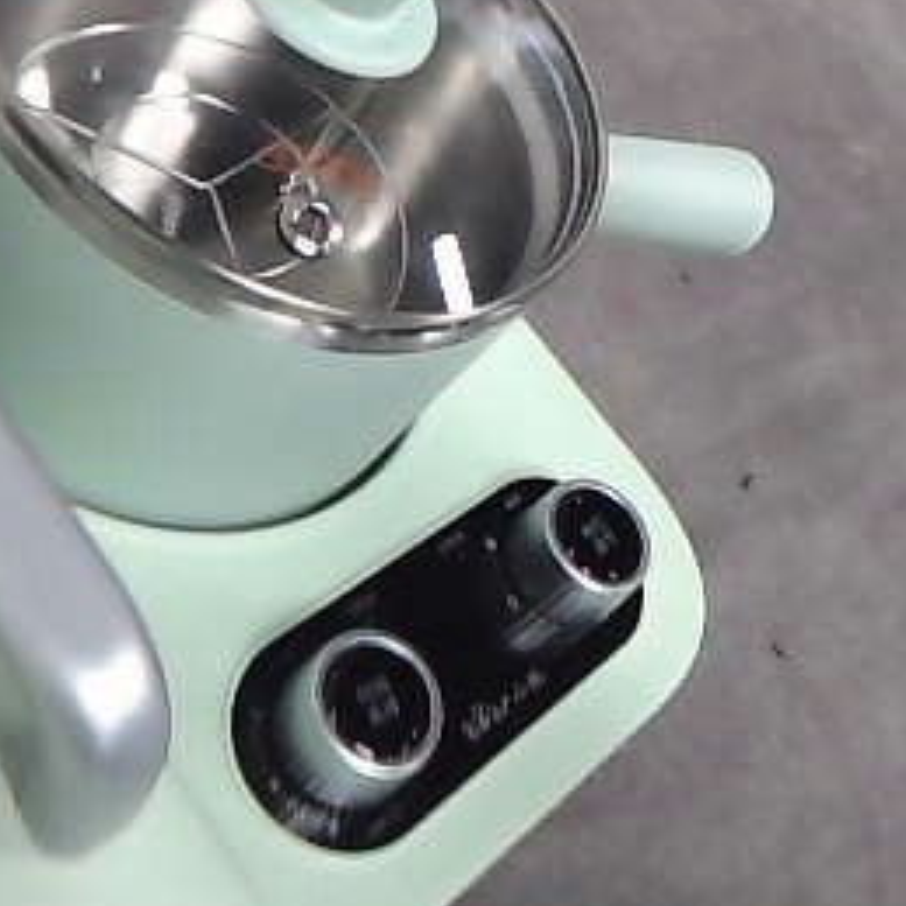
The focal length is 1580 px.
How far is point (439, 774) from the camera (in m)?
0.361
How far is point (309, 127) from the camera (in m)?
0.347
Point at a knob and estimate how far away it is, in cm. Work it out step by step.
Pixel: (362, 704)
Opposite edges: (298, 780), (421, 657)
Size in the image = √((421 - 298)² + (780 - 657)²) = 174 px
True size ≈ 3.7 cm
Depth = focal length × true size / size in the image = 1580 × 3.7 / 174 = 33.6 cm
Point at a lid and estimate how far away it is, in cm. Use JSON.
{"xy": [253, 57], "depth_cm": 34.5}
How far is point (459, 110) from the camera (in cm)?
39.3
